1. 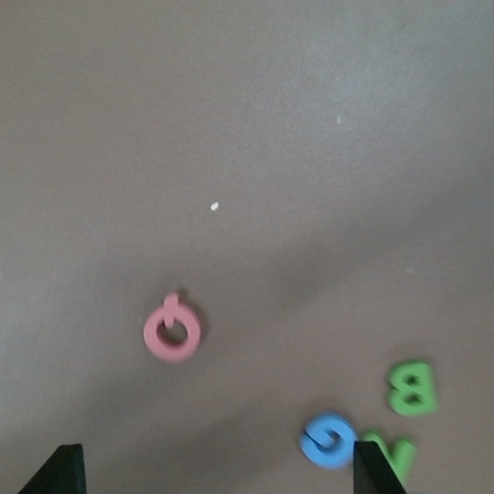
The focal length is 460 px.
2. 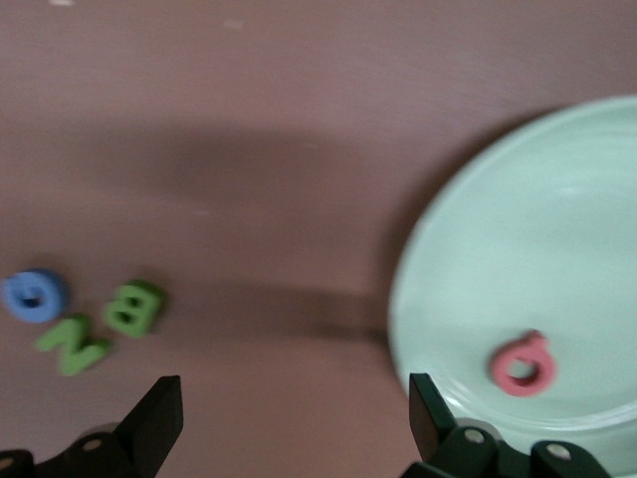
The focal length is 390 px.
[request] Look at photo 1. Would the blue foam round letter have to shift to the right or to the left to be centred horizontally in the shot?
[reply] left
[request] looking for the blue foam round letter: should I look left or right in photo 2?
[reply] left
